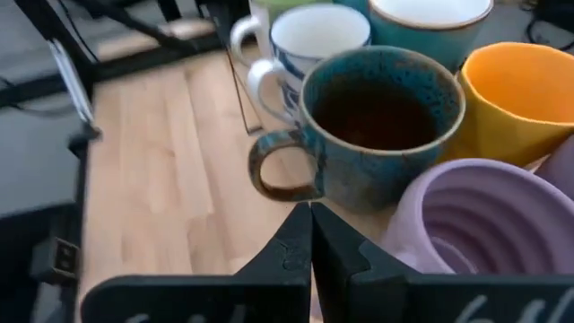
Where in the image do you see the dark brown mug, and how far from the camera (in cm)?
[381, 126], 23.5 cm

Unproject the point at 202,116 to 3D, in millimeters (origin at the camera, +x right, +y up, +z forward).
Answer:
(-160, 92, 565)

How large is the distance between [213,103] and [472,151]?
1.587 feet

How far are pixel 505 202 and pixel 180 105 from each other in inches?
22.15

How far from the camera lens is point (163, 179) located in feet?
1.589

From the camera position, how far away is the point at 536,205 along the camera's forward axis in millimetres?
151

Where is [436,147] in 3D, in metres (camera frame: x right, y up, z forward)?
(0.083, 0.009, 0.159)

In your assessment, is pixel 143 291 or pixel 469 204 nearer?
pixel 143 291

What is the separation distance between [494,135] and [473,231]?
62 millimetres

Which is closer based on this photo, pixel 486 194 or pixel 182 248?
pixel 486 194

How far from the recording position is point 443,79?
189 mm

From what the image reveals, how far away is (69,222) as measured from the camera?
442mm

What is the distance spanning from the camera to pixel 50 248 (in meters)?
0.367

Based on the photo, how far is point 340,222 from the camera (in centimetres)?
8.6

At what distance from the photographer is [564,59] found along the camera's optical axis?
0.650 feet

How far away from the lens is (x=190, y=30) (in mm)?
752

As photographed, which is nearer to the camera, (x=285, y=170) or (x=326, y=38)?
(x=326, y=38)
